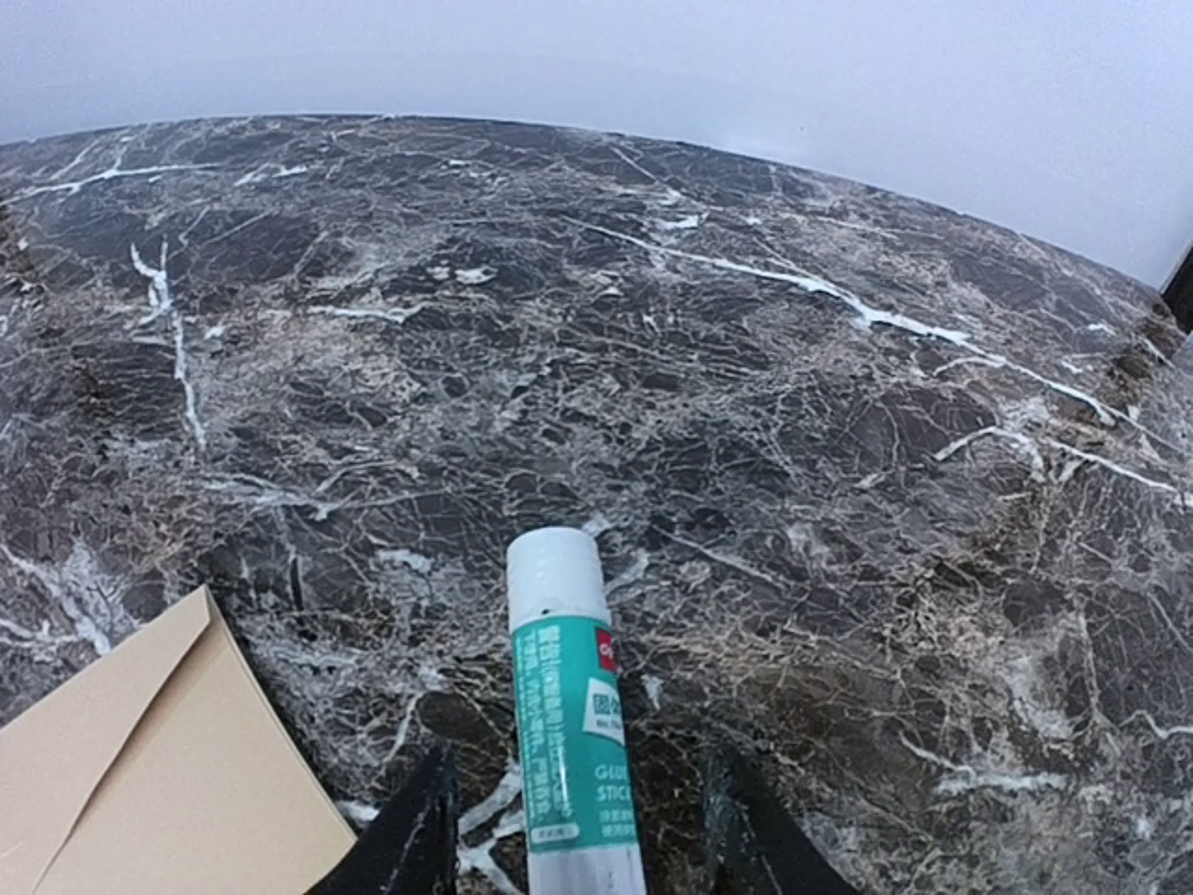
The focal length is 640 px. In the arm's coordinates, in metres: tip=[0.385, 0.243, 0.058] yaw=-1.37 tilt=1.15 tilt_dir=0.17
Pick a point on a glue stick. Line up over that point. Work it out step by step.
Glue stick: at (582, 828)
Going straight down, the gripper lands at: (571, 799)
Offset right in the picture ≈ 0.003 m
Offset up in the picture ≈ -0.006 m
Picture right, in the arm's axes = (cos(yaw), sin(yaw)) = (cos(-1.37), sin(-1.37)) = (0.199, -0.980)
Picture up, in the arm's axes = (-sin(yaw), cos(yaw)) = (0.980, 0.199)
Move = offset right × picture right + offset up × picture up = 0.003 × (0.199, -0.980) + (-0.006) × (0.980, 0.199) = (-0.005, -0.004) m
New position = tip + move = (0.385, 0.243) + (-0.005, -0.004) = (0.380, 0.239) m
Distance to move = √((-0.005)² + (-0.004)²) = 0.006 m
Lined up already (within 0.02 m)? 0.006 < 0.02, so yes
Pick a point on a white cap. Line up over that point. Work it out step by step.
White cap: at (552, 564)
Going straight down, the gripper lands at: (571, 799)
Offset right in the picture ≈ -0.004 m
Offset up in the picture ≈ 0.055 m
Picture right, in the arm's axes = (cos(yaw), sin(yaw)) = (cos(-1.37), sin(-1.37)) = (0.199, -0.980)
Picture up, in the arm's axes = (-sin(yaw), cos(yaw)) = (0.980, 0.199)
Move = offset right × picture right + offset up × picture up = -0.004 × (0.199, -0.980) + 0.055 × (0.980, 0.199) = (0.053, 0.015) m
New position = tip + move = (0.385, 0.243) + (0.053, 0.015) = (0.438, 0.258) m
Distance to move = √(0.053² + 0.015²) = 0.055 m
Lined up already (within 0.02 m)? 0.055 ≥ 0.02, so no
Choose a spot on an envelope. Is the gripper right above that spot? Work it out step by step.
Envelope: at (155, 778)
Going straight down, the gripper lands at: (571, 799)
Offset right in the picture ≈ -0.101 m
Offset up in the picture ≈ -0.005 m (measured in the arm's xy plane; from this camera angle, the point appears above the landing spot)
Picture right, in the arm's axes = (cos(yaw), sin(yaw)) = (cos(-1.37), sin(-1.37)) = (0.199, -0.980)
Picture up, in the arm's axes = (-sin(yaw), cos(yaw)) = (0.980, 0.199)
Move = offset right × picture right + offset up × picture up = -0.101 × (0.199, -0.980) + (-0.005) × (0.980, 0.199) = (-0.025, 0.098) m
New position = tip + move = (0.385, 0.243) + (-0.025, 0.098) = (0.360, 0.341) m
Distance to move = √((-0.025)² + 0.098²) = 0.101 m
Lined up (within 0.02 m)? 0.101 ≥ 0.02, so no
